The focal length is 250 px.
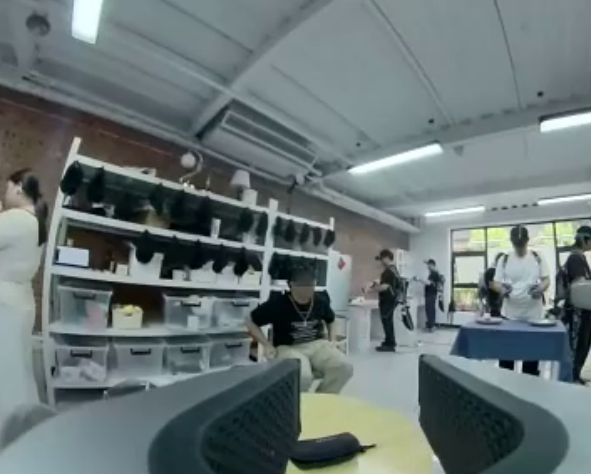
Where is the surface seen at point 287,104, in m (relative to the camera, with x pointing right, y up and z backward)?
(-0.147, 1.499, -2.723)

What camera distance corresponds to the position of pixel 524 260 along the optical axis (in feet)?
6.074

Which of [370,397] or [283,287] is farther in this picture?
[283,287]

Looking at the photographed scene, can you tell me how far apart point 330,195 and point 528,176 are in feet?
11.770

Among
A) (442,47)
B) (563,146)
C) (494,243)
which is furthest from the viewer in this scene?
(494,243)

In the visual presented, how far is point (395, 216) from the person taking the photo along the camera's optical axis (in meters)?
5.726

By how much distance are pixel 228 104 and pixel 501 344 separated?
135.66 inches

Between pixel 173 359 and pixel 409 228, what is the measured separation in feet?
17.657

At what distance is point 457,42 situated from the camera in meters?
1.407

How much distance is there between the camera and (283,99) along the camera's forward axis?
2.644 metres

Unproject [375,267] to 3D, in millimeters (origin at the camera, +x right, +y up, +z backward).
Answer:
(1861, -727, -5678)

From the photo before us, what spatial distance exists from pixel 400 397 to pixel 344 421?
2065 mm

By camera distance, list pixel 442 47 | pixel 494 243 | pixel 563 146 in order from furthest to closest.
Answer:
pixel 494 243 > pixel 563 146 > pixel 442 47

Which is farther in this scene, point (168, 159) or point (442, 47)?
point (168, 159)

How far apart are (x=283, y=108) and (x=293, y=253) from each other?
5.835 feet

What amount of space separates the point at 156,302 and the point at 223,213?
118.9 cm

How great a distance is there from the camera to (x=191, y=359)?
7.860ft

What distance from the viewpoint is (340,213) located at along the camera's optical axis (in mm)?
5047

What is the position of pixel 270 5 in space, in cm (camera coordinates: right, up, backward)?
(-28.9, 168.9, -151.5)

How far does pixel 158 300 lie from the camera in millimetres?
2626

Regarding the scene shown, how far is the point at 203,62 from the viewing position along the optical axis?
218.6 cm

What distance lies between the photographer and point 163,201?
92.00 inches
